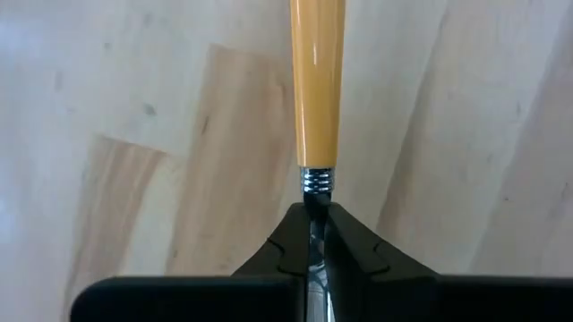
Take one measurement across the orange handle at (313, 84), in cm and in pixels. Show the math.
Physical size ≈ 1.5 cm
Edges: (294, 84), (340, 84)
Size in pixels = 340 - 294 = 46 px
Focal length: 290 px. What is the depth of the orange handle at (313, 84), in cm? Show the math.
Distance = focal length × physical size / size in pixels = 290 × 1.5 / 46 = 9.5 cm
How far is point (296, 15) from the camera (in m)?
0.089
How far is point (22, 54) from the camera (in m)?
0.121
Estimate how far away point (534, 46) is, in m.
0.116
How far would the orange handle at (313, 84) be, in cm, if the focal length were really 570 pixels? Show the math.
Distance = focal length × physical size / size in pixels = 570 × 1.5 / 46 = 18.6 cm
